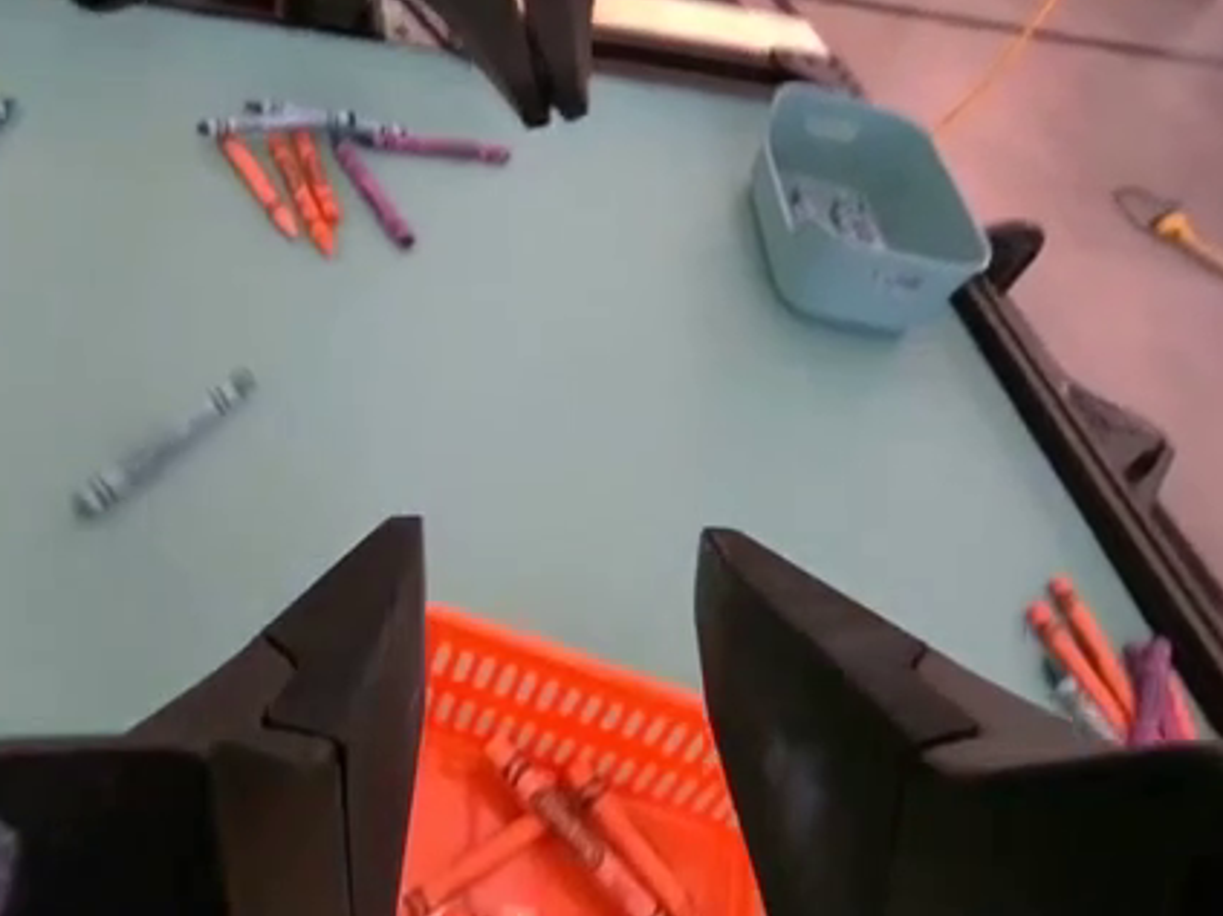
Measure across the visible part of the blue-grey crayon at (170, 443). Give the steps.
Physical size: about 8.8 cm
Endpoints: (76, 513), (253, 382)
Size in the image = sqrt((253 - 76)^2 + (513 - 382)^2) = 220 px
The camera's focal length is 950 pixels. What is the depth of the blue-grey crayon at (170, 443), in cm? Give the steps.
Distance = focal length * physical size / size in the image = 950 * 8.8 / 220 = 38.0 cm
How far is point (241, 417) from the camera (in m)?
0.380
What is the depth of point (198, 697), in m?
0.068
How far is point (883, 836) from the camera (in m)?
0.064
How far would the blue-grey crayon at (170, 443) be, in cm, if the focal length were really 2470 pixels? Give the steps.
Distance = focal length * physical size / size in the image = 2470 * 8.8 / 220 = 98.8 cm
